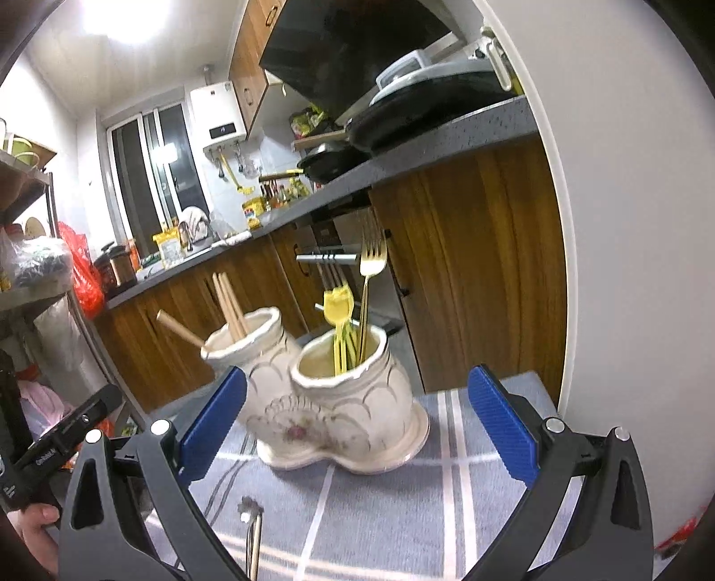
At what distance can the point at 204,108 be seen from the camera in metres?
1.483

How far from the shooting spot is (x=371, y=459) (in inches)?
7.93

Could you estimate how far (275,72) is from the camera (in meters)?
1.066

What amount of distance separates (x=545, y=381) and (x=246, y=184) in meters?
2.111

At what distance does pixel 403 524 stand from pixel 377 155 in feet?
1.750

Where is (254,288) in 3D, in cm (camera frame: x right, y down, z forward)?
(-55.9, -2.1, 148.9)

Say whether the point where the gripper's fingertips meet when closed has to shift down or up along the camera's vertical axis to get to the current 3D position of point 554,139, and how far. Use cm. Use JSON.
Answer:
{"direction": "up", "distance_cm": 14.8}

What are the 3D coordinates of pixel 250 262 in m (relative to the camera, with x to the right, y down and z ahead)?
(-0.575, -0.171, 1.460)

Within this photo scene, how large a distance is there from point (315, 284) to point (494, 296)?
853 mm

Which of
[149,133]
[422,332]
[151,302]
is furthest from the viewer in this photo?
[149,133]

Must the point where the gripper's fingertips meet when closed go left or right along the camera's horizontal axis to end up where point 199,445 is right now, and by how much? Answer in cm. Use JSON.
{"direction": "left", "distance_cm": 4.8}

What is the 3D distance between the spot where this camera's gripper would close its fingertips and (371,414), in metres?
0.073

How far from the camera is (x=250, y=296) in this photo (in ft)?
4.863

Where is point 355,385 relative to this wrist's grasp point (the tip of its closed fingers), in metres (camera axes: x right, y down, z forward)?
(0.000, 0.026, 0.050)

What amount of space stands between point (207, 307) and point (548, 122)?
5.156 ft

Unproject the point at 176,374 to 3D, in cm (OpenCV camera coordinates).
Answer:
(-102.8, 47.5, 130.4)

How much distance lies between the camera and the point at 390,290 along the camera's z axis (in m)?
0.654

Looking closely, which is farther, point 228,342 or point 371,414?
point 228,342

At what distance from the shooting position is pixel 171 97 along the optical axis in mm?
1499

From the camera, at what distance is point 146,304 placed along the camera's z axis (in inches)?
46.88

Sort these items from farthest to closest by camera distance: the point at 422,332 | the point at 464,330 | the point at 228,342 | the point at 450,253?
the point at 422,332
the point at 464,330
the point at 450,253
the point at 228,342

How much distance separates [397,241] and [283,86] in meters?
1.287

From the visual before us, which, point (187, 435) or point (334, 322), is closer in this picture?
point (187, 435)

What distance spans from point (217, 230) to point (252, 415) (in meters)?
1.851

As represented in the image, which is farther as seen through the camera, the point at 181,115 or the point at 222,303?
the point at 181,115

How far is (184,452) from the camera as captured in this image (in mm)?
56

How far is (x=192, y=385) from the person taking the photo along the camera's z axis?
1359 mm
